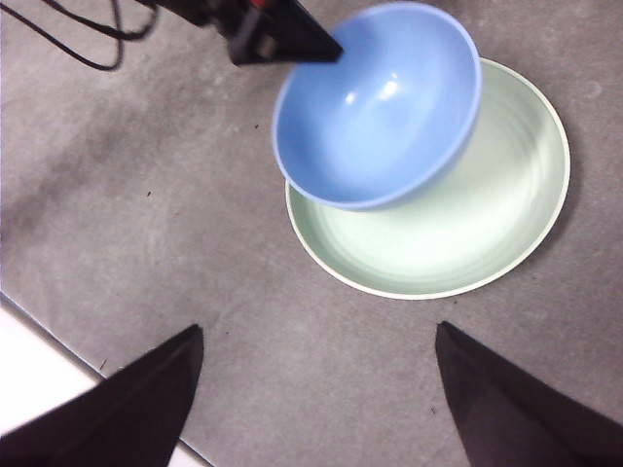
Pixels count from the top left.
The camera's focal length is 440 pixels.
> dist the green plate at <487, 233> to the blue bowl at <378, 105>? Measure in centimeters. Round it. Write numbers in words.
twelve centimetres
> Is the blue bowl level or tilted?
Tilted to one side
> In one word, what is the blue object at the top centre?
Bowl
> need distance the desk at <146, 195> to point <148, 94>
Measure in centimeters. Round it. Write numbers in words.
twelve centimetres
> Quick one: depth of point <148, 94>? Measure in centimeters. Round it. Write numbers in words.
forty-seven centimetres
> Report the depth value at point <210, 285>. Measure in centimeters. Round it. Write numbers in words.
thirty-six centimetres
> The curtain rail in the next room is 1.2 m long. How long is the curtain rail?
1.2 m
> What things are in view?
A blue bowl, a pale green dish, a grey surface and dark gripper parts are in view.
